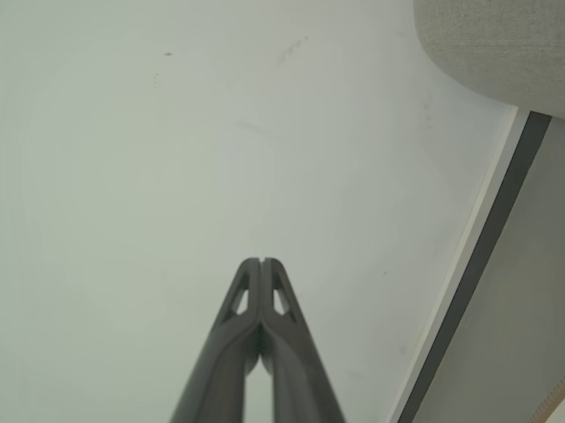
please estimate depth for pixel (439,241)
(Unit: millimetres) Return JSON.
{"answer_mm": 643}
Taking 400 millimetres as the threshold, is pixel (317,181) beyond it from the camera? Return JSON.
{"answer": true}
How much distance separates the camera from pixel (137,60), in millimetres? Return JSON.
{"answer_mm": 487}
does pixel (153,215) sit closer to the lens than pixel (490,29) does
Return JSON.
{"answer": false}
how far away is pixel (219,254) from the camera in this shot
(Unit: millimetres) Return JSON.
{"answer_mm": 609}
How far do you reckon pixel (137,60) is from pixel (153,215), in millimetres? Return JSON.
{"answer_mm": 229}
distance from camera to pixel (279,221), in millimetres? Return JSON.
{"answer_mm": 595}
